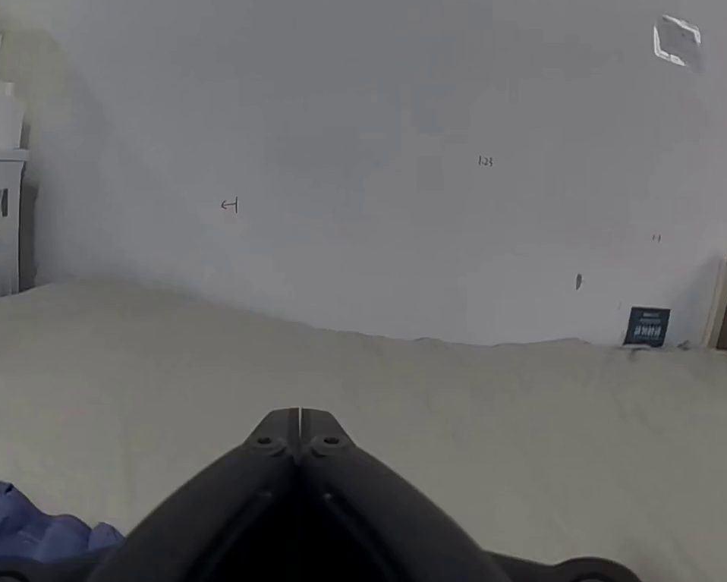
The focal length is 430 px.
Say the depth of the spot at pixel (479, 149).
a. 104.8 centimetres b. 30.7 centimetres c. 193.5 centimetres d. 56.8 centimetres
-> a. 104.8 centimetres
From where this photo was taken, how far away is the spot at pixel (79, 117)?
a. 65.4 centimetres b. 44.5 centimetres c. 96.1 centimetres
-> c. 96.1 centimetres
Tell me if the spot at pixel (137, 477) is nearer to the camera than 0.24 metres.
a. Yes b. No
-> b. No
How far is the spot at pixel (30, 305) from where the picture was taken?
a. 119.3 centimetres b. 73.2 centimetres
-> b. 73.2 centimetres
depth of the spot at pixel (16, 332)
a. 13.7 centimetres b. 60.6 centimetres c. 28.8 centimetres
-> b. 60.6 centimetres
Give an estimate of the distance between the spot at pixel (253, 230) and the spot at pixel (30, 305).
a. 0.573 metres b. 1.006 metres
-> a. 0.573 metres
